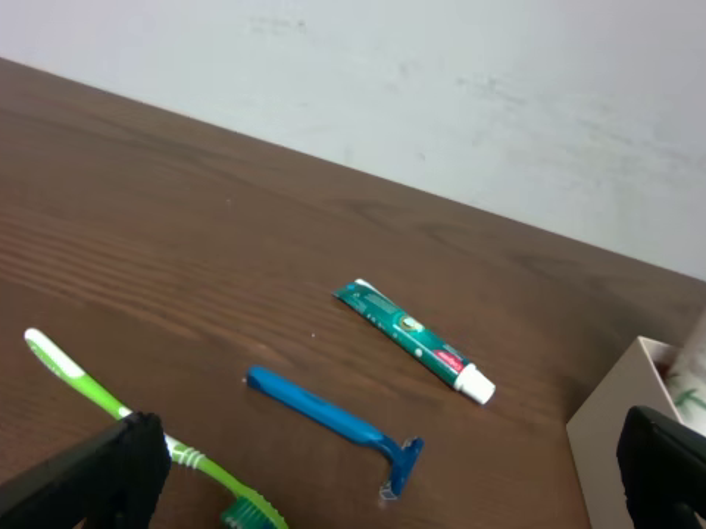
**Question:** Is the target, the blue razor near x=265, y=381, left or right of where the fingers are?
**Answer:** left

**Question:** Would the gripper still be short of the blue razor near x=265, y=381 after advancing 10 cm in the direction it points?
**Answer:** Yes.

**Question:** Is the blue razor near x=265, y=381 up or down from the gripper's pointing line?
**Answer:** Down.

